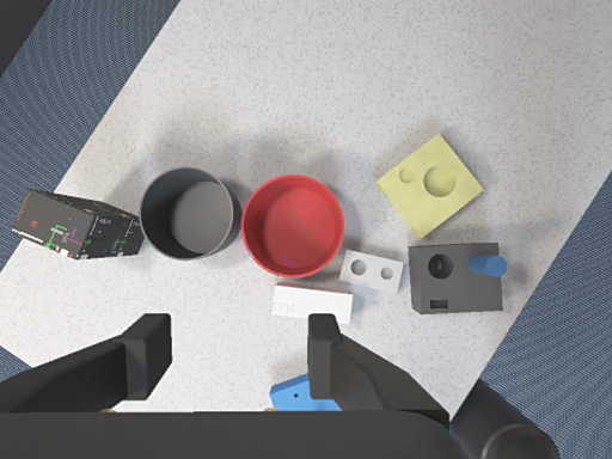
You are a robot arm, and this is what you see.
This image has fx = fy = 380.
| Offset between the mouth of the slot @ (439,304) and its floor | 1.0 cm |
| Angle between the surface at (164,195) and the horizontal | 86 degrees |
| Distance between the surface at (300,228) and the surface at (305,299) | 8.6 cm |
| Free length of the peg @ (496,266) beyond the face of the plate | 4.2 cm |
